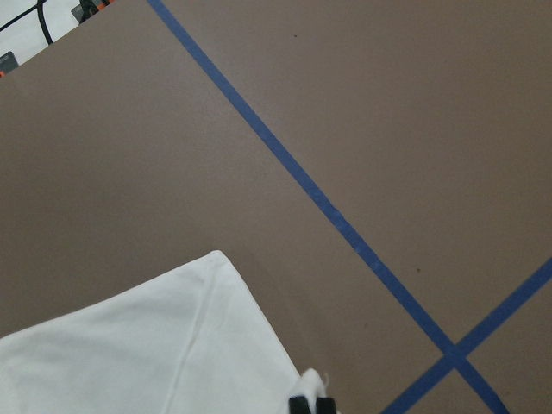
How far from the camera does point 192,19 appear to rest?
0.35 m

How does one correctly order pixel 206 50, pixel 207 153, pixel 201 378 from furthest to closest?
pixel 206 50 → pixel 207 153 → pixel 201 378

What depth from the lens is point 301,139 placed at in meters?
0.32

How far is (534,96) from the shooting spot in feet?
1.04

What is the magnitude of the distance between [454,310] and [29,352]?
0.30 m

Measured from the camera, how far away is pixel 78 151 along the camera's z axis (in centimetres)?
32.4

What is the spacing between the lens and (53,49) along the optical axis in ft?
1.16

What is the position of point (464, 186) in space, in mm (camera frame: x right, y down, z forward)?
(141, -14, 300)

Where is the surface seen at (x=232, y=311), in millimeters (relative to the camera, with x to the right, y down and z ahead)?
(-32, 76, 284)

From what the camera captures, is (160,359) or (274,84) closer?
(160,359)

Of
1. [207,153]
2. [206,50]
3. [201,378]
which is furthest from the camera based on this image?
[206,50]

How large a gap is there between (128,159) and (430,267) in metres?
0.25

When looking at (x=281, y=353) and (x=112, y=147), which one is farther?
(x=112, y=147)

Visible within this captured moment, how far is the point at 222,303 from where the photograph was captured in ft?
0.94

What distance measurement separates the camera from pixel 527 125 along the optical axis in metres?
0.31

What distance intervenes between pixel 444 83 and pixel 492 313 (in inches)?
7.12

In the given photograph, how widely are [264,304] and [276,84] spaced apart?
17.7 cm

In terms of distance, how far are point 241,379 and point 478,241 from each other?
19.4 centimetres

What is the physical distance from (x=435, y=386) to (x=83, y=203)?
11.38 inches

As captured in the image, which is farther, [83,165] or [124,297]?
[83,165]

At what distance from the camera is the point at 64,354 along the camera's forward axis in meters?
0.28

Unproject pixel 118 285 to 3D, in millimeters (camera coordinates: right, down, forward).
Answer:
(-117, 59, 294)

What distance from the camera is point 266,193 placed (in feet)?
1.01
